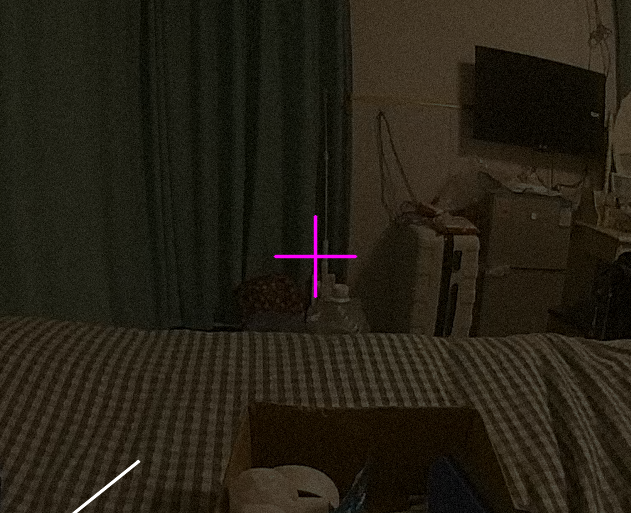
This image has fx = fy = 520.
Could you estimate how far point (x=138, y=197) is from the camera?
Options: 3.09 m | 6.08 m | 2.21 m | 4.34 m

2.21 m

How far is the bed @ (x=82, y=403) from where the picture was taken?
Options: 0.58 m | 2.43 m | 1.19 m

0.58 m

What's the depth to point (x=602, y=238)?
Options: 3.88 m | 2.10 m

2.10 m

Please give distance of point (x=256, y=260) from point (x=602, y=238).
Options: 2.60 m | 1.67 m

1.67 m

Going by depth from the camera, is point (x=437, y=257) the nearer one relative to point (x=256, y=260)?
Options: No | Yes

Yes

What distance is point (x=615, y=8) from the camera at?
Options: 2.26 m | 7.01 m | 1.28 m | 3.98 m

2.26 m

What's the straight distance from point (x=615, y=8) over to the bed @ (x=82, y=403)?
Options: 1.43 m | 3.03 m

3.03 m

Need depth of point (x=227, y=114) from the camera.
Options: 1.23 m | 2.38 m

2.38 m

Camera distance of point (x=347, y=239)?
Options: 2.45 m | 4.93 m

2.45 m

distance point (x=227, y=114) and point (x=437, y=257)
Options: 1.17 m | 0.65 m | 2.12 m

1.17 m

